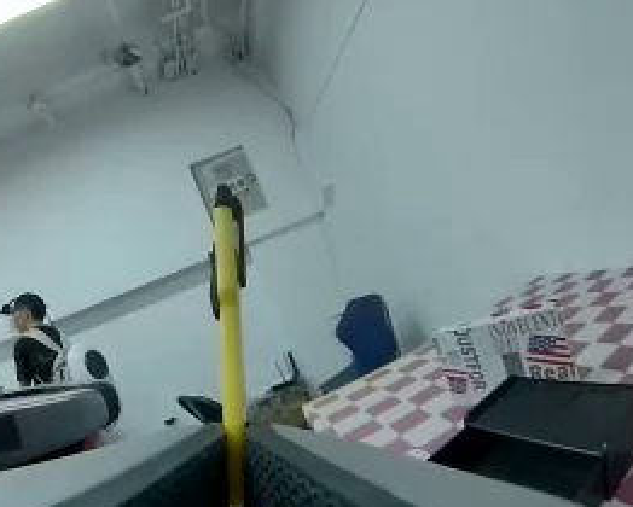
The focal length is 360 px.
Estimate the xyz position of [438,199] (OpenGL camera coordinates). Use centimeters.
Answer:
(59.1, 25.7, -175.9)

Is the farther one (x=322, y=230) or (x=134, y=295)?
(x=322, y=230)

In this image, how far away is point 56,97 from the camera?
2.24 m

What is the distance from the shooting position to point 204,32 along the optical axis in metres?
2.50

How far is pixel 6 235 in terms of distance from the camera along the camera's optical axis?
7.395ft

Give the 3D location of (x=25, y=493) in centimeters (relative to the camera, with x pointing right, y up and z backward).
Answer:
(-6.0, -5.4, -5.4)

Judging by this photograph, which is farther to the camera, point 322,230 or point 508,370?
point 322,230

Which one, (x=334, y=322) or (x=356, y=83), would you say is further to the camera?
(x=334, y=322)

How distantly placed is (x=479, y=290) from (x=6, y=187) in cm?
341.6

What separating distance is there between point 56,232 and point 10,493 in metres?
3.06

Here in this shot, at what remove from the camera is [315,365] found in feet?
9.51

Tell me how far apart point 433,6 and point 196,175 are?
2.08 m

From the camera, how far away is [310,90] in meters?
2.38

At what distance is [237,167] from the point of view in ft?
9.23

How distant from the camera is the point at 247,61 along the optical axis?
2.90m

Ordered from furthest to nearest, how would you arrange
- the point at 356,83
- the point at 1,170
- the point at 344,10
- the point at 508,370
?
the point at 1,170 → the point at 356,83 → the point at 344,10 → the point at 508,370

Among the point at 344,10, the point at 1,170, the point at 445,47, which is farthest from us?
the point at 1,170

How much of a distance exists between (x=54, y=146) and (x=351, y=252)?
102.23 inches

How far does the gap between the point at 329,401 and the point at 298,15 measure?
2130mm

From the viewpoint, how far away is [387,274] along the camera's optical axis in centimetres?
256.4

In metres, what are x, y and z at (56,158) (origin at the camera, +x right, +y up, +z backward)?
(-2.074, 0.789, -2.414)

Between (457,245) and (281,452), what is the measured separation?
1823 mm

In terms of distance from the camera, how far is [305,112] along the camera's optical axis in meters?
2.60
